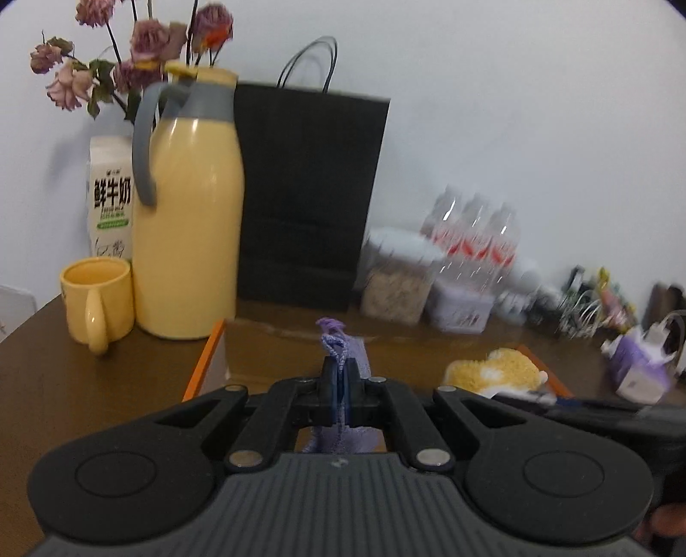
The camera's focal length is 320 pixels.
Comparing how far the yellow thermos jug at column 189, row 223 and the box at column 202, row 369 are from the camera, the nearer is the box.
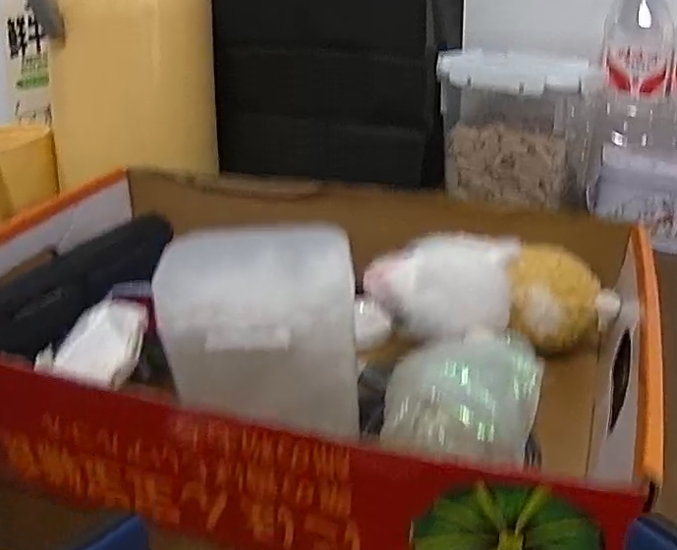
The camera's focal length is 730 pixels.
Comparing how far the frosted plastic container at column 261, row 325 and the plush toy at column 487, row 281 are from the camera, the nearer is the frosted plastic container.
